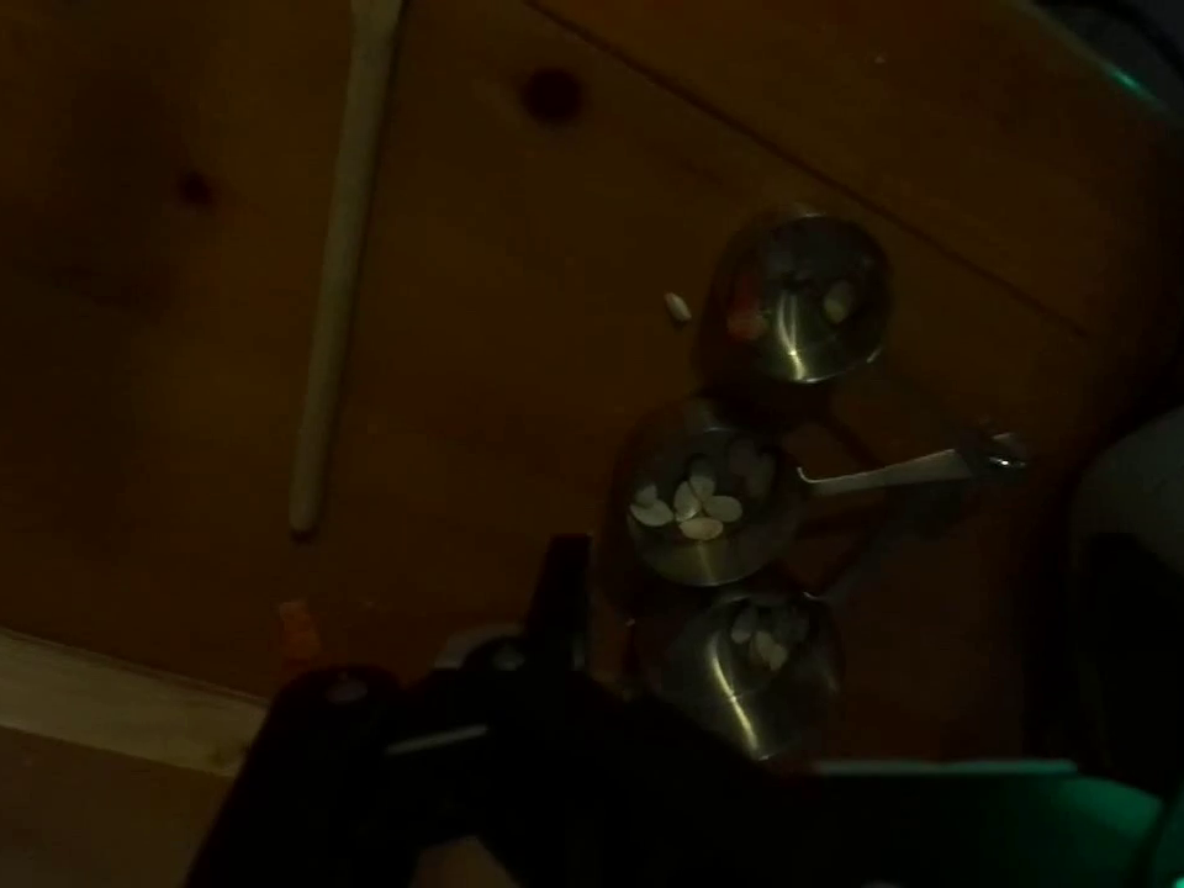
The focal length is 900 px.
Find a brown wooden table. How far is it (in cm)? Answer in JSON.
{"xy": [479, 370], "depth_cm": 34.2}
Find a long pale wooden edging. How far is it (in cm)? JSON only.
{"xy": [58, 694], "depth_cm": 35.9}
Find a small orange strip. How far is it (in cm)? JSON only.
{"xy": [299, 634], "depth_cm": 38.0}
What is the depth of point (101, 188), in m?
0.294
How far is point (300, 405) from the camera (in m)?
0.337
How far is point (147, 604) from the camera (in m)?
0.365
